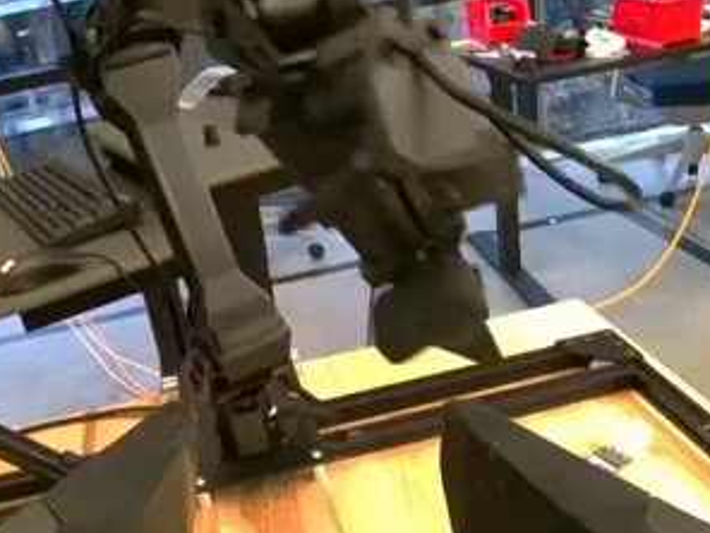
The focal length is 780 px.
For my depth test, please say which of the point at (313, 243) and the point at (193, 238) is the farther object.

The point at (313, 243) is farther.

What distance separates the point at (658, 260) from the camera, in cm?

296cm.

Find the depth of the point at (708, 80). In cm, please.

Estimated at 327cm.

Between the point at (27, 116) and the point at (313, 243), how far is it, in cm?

Best guess: 145cm.

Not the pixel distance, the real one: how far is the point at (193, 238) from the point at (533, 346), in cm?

40cm or so.

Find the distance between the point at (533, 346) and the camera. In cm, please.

The point at (533, 346) sits about 85cm away.

